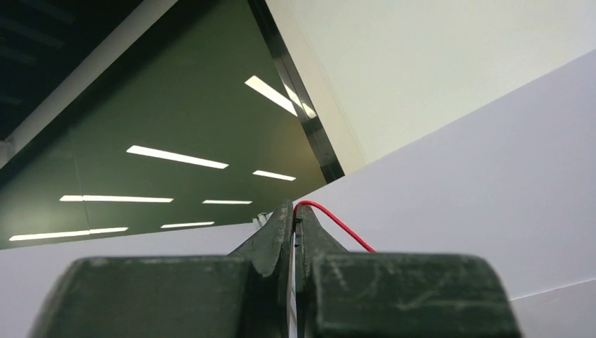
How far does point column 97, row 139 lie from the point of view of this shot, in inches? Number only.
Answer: 51.7
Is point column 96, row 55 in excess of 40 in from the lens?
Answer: yes
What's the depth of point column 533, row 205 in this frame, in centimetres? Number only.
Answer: 56.1
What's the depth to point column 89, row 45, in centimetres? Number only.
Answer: 125.5
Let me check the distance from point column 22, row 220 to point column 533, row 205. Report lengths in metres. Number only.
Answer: 2.097
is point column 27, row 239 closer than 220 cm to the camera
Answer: yes
